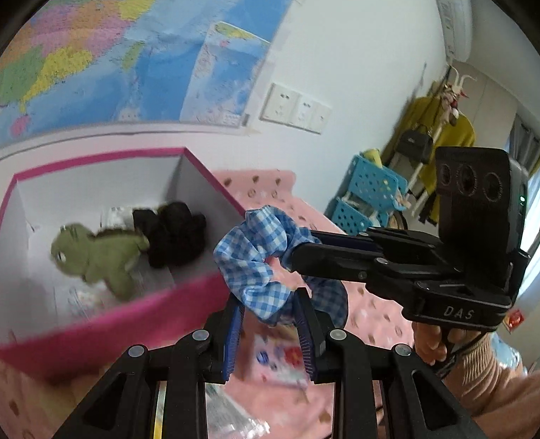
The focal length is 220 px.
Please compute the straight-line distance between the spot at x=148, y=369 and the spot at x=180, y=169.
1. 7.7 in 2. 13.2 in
2
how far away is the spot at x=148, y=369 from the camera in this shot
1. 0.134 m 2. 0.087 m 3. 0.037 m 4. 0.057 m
4
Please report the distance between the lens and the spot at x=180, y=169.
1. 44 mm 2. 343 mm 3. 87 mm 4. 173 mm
2
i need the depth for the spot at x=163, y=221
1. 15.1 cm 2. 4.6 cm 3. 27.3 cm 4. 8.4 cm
3
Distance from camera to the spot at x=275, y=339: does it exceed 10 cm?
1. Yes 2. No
1
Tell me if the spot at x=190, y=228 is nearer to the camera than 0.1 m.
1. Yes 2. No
2
